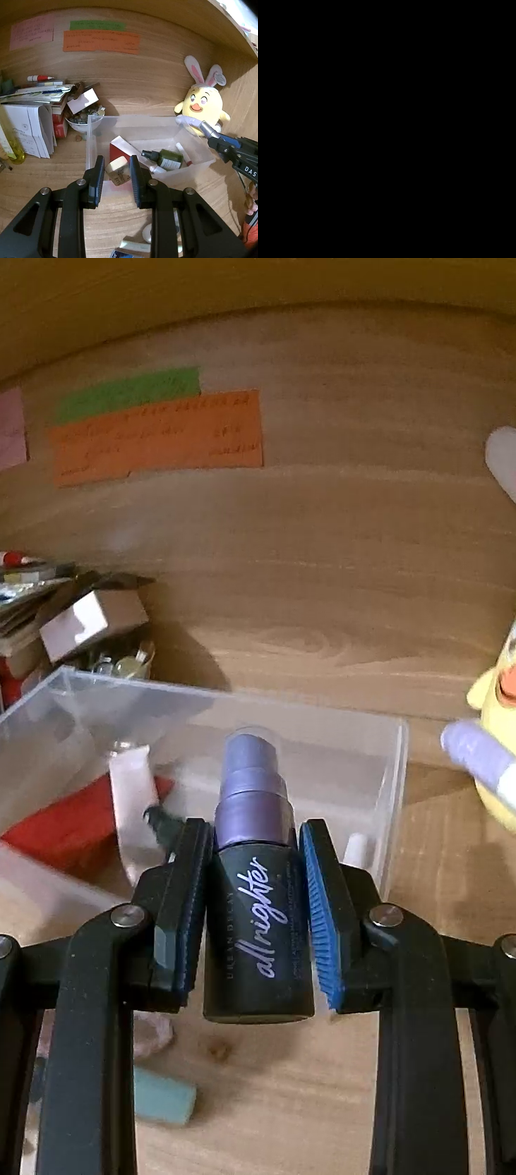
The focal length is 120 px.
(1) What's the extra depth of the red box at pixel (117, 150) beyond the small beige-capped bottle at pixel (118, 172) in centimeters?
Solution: About 15.3 centimeters
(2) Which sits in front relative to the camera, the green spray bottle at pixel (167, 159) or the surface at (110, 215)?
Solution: The surface at (110, 215)
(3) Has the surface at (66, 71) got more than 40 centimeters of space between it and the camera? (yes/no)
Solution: No
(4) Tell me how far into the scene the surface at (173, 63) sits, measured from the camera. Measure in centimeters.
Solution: About 34.5 centimeters
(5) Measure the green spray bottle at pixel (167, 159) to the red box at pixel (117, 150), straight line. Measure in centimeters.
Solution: About 11.4 centimeters
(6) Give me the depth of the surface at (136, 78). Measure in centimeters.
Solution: About 35.0 centimeters
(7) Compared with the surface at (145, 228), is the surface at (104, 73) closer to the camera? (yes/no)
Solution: No
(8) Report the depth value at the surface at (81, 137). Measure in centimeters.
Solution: About 30.7 centimeters
